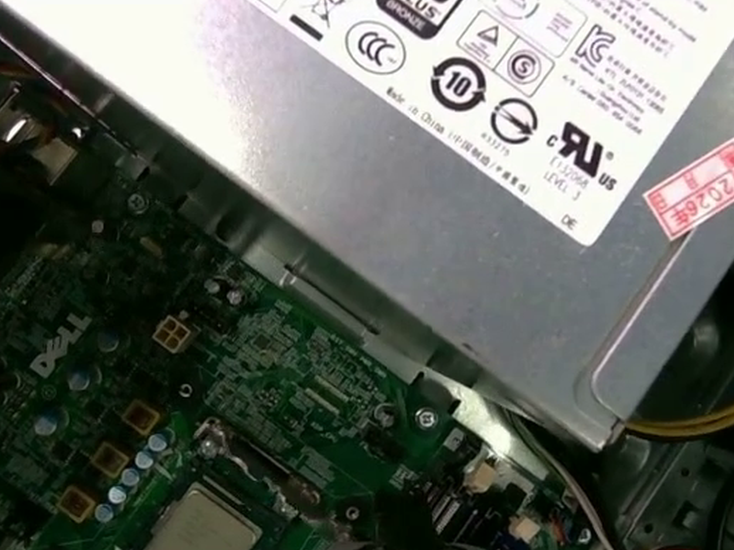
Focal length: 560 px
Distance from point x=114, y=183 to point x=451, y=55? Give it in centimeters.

17.2 centimeters.

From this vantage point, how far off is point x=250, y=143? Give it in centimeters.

6.9 centimeters.

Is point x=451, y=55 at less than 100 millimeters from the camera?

Yes.

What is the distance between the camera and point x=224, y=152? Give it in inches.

2.7 inches.

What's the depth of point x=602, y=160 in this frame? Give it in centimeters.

7.1 centimeters.

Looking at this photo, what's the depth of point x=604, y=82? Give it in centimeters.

7.2 centimeters.

